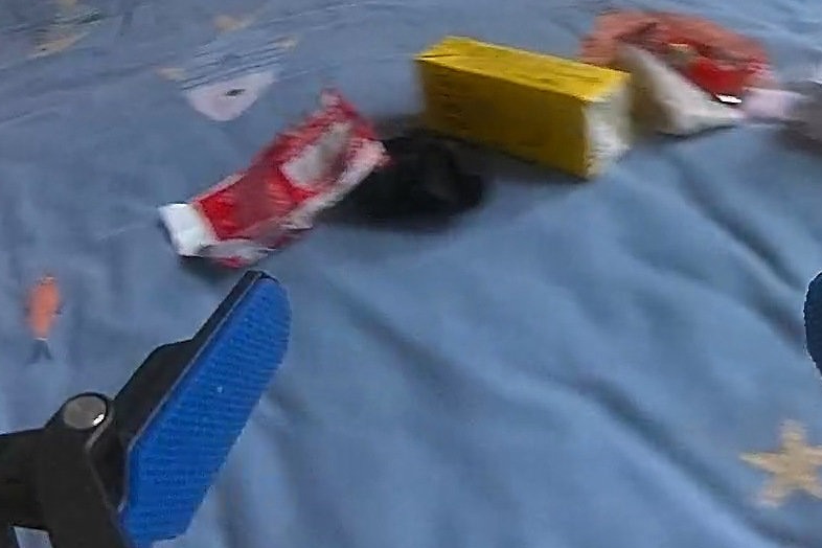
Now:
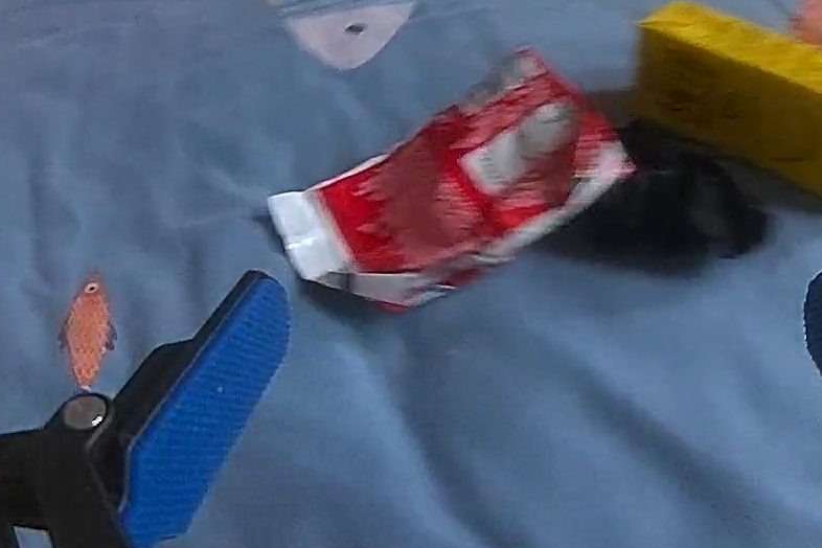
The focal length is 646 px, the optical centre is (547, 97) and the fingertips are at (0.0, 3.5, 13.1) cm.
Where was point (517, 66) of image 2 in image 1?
[322, 100]
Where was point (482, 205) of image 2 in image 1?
[292, 195]
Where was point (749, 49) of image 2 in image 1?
[493, 64]
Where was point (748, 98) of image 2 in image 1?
[491, 102]
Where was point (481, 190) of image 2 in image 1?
[294, 186]
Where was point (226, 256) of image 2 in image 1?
[136, 251]
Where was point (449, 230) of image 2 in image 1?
[272, 214]
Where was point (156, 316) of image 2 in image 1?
[91, 293]
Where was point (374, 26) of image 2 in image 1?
[249, 89]
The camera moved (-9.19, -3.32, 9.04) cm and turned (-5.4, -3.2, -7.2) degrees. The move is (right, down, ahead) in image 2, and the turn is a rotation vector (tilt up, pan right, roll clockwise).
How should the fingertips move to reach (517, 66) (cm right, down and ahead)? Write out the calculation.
Same point in image 1: (322, 100)
Lens distortion: too large to triangulate
Depth ~ 26.2 cm
Right of the camera = (x - centre x) * depth / focal length = (517 - 547) * 26.2 / 646 = -1.2 cm
Down from the camera = (y - centre y) * depth / focal length = (66 - 97) * 26.2 / 646 = -1.3 cm
From the fingertips = (right, down, depth) - fingertips = (-1.2, -1.3, 26.2) - (0.0, 3.5, 13.1) = (-1.2, -4.8, 13.1) cm
Between the fingers? no
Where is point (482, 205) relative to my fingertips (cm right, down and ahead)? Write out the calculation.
Same point in image 1: (292, 195)
Lens distortion: too large to triangulate
Depth ~ 22.7 cm
Right of the camera = (x - centre x) * depth / focal length = (482 - 547) * 22.7 / 646 = -2.3 cm
Down from the camera = (y - centre y) * depth / focal length = (205 - 97) * 22.7 / 646 = 3.8 cm
From the fingertips = (right, down, depth) - fingertips = (-2.3, 3.8, 22.7) - (0.0, 3.5, 13.1) = (-2.3, 0.3, 9.6) cm
Between the fingers? no
